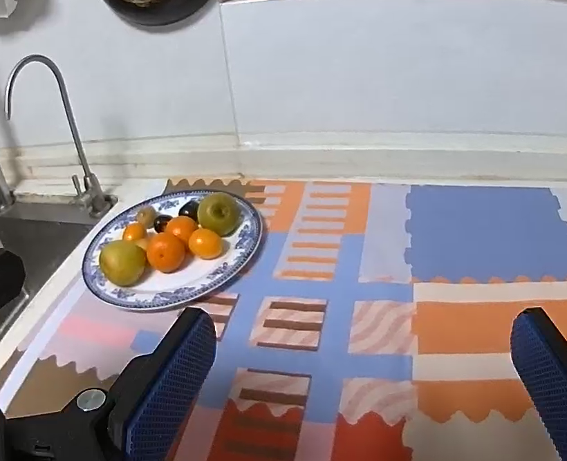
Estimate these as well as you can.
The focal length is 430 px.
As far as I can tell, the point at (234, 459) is 27.1 centimetres from the camera.
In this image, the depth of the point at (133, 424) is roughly 7.6 centimetres.
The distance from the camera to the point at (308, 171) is 58.8 centimetres.
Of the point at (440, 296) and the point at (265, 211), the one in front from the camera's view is the point at (440, 296).
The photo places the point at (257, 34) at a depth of 50.6 centimetres.
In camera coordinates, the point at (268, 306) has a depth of 39.6 centimetres.
